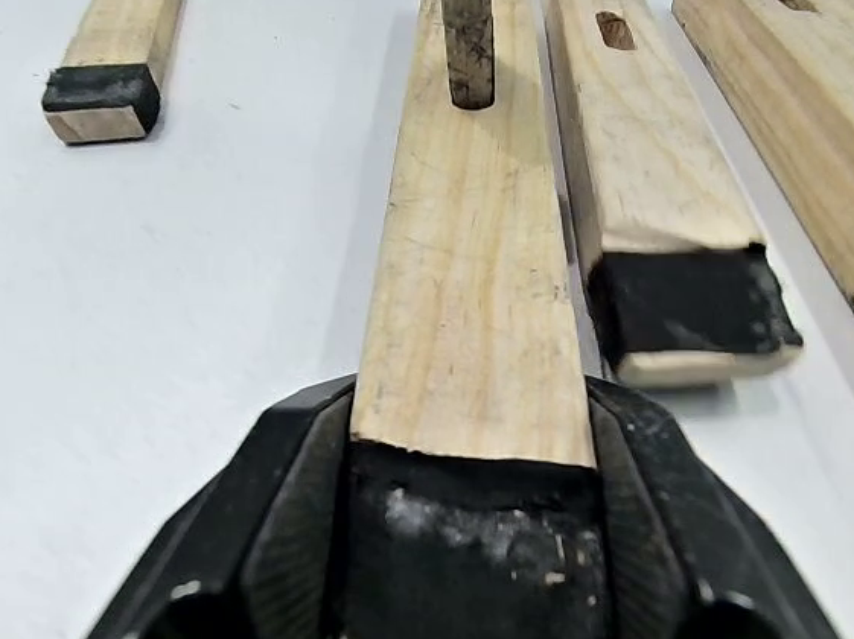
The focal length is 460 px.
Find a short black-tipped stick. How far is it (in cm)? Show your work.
Location: (472, 29)
Endpoints: (446, 43), (492, 41)
Apparent size = sqrt((492 - 446)**2 + (43 - 41)**2) = 46 px
Physical size ~ 1.0 cm
Depth = focal length * physical size / apparent size = 460 * 1.0 / 46 = 10.0 cm
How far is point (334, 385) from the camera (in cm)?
8.2
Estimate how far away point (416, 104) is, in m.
0.119
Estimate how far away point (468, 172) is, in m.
0.106
